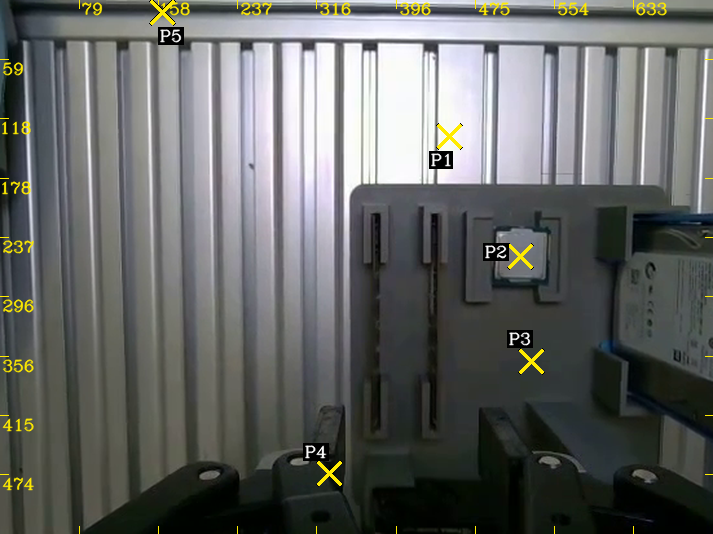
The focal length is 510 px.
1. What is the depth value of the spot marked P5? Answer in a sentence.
The camera is separated from the spot marked P5 by 330 mm.
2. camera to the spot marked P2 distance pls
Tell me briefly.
The depth of the spot marked P2 is 315 mm.
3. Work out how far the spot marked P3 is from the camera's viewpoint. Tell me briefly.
The spot marked P3 sits 332 mm from the camera.
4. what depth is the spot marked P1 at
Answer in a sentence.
The spot marked P1 lies at roughly 329 mm from the camera.
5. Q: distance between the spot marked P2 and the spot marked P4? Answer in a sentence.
The vector from the spot marked P2 to the spot marked P4 has a length of 240 mm.
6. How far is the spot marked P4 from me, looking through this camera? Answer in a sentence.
The camera's distance to the spot marked P4 comes out to 107 mm.
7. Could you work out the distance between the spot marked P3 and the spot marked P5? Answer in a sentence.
The vector from the spot marked P3 to the spot marked P5 has a length of 330 mm.
